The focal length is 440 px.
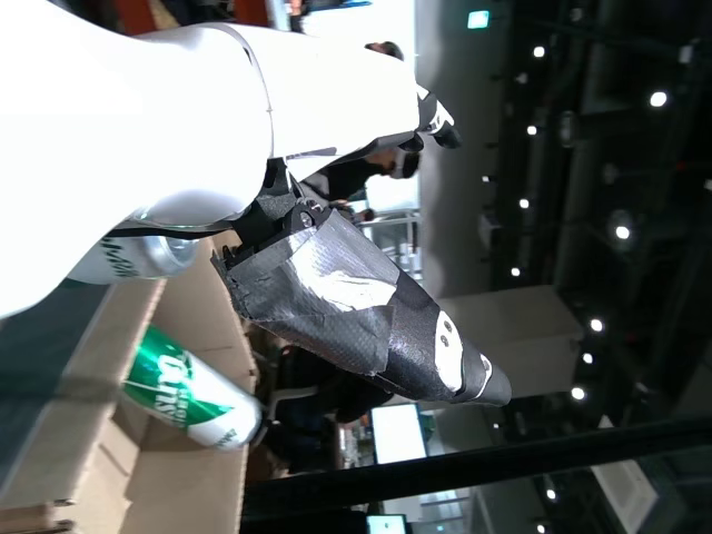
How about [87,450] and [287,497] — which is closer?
[87,450]

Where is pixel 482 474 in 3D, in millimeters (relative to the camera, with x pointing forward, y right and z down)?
(627, 165, 295)

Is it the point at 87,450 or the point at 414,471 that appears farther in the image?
the point at 414,471

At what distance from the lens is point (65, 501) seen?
151mm

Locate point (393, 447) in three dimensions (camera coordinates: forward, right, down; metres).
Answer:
(2.685, 0.165, 1.095)

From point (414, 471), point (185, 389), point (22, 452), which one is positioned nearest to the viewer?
point (22, 452)

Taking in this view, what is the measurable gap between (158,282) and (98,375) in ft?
0.220

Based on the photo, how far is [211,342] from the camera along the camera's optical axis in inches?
15.74

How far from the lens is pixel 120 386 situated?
0.188m

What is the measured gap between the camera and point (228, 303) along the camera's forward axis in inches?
14.92

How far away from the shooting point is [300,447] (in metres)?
2.470

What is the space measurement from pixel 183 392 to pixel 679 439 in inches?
28.89

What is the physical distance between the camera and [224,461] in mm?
370

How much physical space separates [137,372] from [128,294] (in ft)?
0.286

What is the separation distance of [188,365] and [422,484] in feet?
1.418

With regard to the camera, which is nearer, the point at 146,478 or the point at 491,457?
the point at 146,478

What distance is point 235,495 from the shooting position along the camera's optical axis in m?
0.345

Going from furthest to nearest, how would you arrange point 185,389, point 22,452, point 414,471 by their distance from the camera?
1. point 414,471
2. point 185,389
3. point 22,452

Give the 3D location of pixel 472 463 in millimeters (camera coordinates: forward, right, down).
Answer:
(630, 152, 280)

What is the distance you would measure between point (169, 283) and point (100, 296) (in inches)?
4.71

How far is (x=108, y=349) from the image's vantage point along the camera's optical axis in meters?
0.203

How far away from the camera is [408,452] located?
265.0 cm

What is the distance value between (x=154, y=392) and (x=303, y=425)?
7.280 ft
